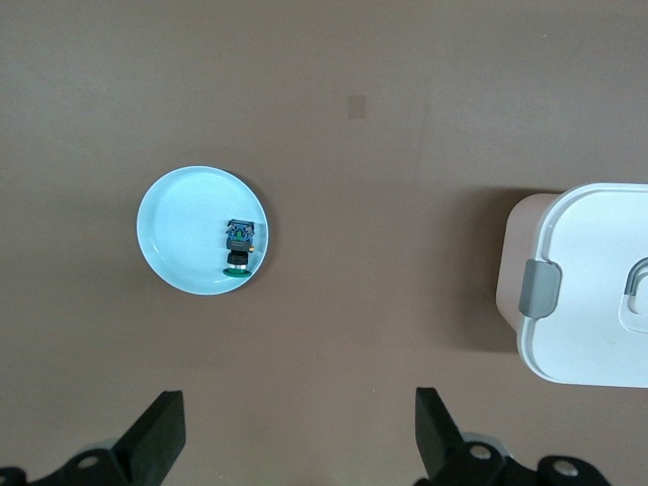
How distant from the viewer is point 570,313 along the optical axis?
0.430 metres

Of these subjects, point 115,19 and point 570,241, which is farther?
point 115,19

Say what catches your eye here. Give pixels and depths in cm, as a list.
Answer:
- box (597, 294): 42.5 cm

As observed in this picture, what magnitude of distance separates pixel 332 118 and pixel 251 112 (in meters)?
0.111

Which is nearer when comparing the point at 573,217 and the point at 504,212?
the point at 573,217

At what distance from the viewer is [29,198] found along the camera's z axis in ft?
1.832

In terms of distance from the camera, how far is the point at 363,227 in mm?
571

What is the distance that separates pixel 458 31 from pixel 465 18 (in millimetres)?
18

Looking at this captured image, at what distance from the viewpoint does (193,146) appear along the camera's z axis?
0.544 meters

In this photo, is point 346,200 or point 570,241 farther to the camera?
point 346,200

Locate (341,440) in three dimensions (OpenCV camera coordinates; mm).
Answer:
(24, 324, 653)

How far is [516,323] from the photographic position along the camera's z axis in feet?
1.588

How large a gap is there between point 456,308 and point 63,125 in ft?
2.045

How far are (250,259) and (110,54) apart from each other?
0.331 metres

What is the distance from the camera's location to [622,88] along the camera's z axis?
0.530 metres

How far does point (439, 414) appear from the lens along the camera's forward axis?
0.415 feet

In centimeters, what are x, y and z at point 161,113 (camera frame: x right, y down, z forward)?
(-22.7, -18.3, 53.4)

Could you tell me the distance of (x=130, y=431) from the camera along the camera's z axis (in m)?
0.118
